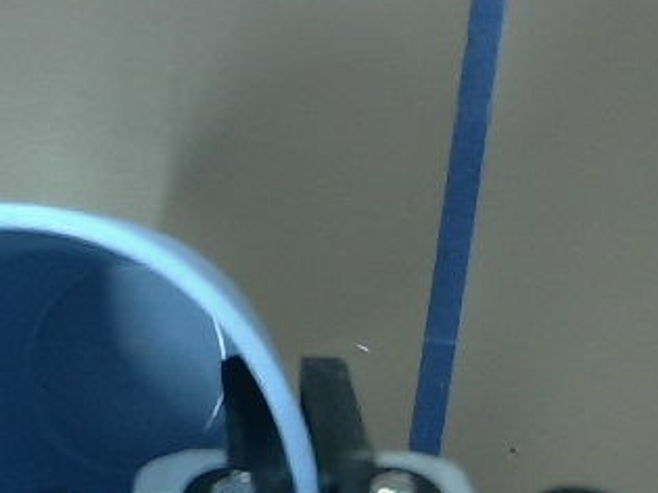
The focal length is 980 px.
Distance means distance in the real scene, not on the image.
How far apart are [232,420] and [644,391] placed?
0.655ft

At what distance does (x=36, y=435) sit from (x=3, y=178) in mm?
94

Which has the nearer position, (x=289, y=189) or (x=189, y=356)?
(x=189, y=356)

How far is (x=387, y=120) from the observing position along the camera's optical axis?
291 millimetres

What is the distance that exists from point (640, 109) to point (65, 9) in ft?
0.56

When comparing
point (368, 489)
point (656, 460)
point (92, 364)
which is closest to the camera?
point (368, 489)

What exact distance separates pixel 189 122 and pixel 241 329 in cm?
15.9

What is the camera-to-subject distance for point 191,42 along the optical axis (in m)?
0.29

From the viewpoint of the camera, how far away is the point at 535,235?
29.7cm

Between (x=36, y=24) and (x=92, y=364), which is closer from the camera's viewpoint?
(x=92, y=364)

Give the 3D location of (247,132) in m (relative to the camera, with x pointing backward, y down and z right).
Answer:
(-0.290, -0.034, -0.024)

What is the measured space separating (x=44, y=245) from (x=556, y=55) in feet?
0.55

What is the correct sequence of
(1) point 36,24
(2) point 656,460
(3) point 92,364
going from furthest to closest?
1. (2) point 656,460
2. (1) point 36,24
3. (3) point 92,364

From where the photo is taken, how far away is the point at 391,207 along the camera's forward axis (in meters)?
0.29

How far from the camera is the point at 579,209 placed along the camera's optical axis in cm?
29.6

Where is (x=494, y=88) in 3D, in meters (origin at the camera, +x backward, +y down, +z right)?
(-0.290, -0.046, 0.048)

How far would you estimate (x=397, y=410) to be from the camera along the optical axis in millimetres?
303

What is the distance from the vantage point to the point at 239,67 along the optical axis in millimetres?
287

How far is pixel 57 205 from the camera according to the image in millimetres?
291

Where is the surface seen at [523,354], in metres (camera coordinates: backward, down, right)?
(-0.302, 0.032, 0.057)

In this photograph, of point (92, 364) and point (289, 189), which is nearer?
point (92, 364)

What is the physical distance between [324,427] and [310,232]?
0.522 feet

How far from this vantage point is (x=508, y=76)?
290 millimetres
